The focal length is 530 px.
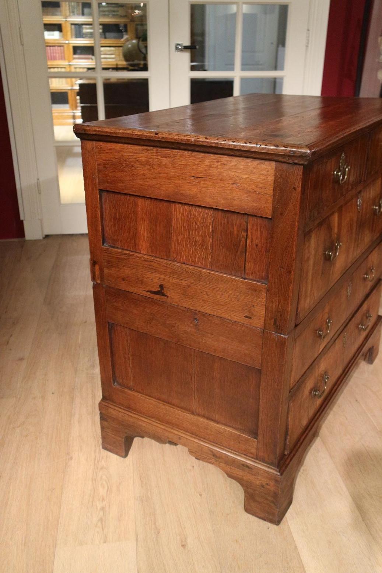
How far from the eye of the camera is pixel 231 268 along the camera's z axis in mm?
1199

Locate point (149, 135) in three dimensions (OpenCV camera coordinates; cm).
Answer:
(-9, -33, 116)

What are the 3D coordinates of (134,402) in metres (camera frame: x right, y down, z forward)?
(-0.16, 0.33, 1.52)

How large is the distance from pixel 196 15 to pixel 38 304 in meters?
1.90

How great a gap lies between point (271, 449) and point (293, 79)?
2601mm

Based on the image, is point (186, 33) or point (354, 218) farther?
point (186, 33)

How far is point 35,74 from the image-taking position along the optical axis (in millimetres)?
3061

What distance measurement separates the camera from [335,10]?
3.22m

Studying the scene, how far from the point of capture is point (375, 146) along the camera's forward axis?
4.90 feet

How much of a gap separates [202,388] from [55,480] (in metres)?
0.53

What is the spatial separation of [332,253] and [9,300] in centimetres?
180

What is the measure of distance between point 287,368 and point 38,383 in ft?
3.63

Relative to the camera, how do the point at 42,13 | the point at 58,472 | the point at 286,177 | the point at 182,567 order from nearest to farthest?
the point at 286,177 < the point at 182,567 < the point at 58,472 < the point at 42,13

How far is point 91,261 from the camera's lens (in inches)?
55.7

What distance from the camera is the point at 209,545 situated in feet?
4.36

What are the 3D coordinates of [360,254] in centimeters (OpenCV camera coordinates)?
(52, -10, 164)

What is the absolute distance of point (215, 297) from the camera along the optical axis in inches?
48.9

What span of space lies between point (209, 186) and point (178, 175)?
0.26 feet

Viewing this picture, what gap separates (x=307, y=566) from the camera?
1272 mm

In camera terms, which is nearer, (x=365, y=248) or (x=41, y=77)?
(x=365, y=248)

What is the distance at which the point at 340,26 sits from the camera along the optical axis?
10.7ft

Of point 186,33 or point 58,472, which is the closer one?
point 58,472

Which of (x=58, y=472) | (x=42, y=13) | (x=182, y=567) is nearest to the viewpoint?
(x=182, y=567)
